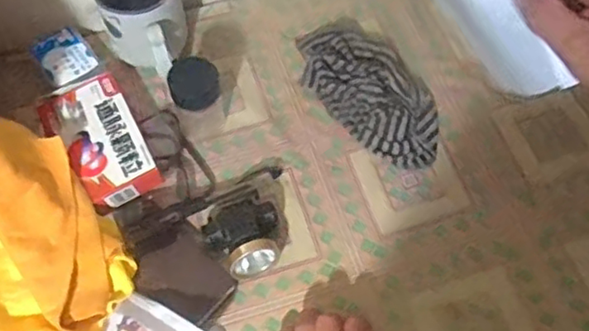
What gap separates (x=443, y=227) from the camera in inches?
23.99

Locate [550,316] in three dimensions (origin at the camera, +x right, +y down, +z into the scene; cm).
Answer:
(22.9, 13.5, 56.3)

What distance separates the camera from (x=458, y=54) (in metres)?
0.703

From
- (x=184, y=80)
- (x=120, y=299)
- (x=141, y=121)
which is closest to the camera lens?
(x=120, y=299)

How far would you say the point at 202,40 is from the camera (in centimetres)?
72.3

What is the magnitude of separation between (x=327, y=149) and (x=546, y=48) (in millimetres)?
286

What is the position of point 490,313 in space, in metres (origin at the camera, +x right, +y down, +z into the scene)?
(0.177, 0.133, 0.568)

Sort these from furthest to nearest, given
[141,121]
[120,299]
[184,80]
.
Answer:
[141,121] > [184,80] > [120,299]

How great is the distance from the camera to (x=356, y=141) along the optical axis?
652 mm

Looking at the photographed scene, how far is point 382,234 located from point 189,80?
0.238 m

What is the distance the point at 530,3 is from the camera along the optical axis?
39.8 cm

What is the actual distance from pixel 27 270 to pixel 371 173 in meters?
0.332

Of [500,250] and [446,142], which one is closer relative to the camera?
[500,250]

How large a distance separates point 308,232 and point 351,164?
0.283 feet

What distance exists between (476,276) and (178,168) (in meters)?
0.307

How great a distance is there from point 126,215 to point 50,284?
0.105 m

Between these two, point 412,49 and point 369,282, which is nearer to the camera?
point 369,282

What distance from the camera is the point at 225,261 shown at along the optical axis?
0.573 metres

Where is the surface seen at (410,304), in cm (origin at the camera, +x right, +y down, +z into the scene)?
(10.7, 12.7, 57.9)

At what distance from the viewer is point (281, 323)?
22.36 inches

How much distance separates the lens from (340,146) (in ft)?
2.152

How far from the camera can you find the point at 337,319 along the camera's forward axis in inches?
20.82

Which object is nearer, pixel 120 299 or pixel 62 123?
pixel 120 299
